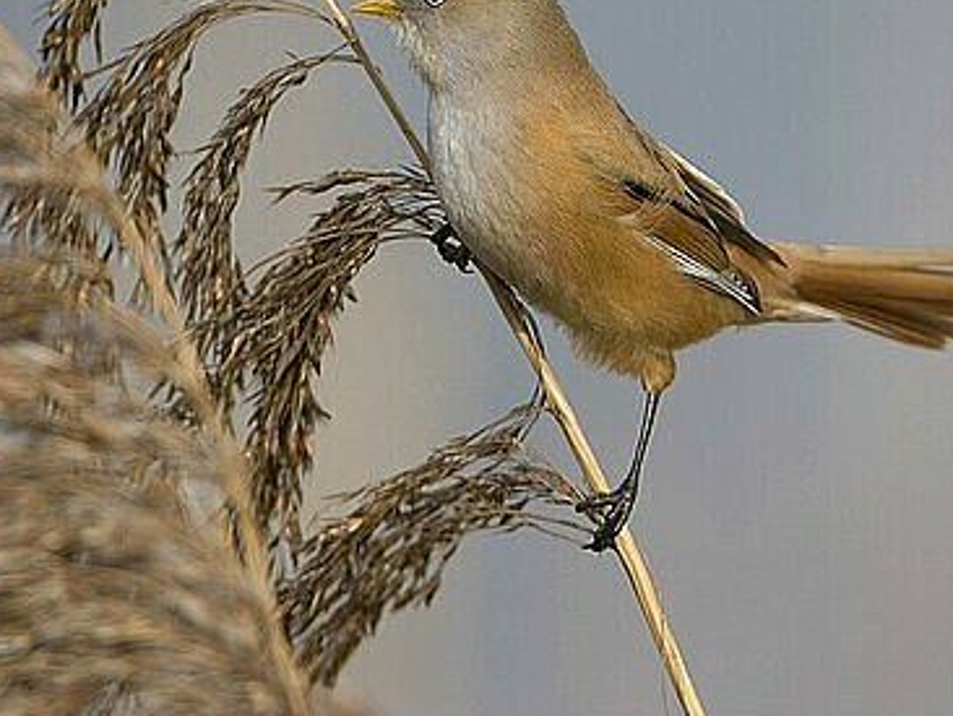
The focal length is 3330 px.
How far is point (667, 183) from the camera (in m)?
0.701
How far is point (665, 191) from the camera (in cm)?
69.8
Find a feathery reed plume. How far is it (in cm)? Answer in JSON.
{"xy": [305, 326], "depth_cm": 56.8}
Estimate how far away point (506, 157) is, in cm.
66.2
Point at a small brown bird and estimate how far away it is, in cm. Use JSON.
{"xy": [628, 201], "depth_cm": 68.9}
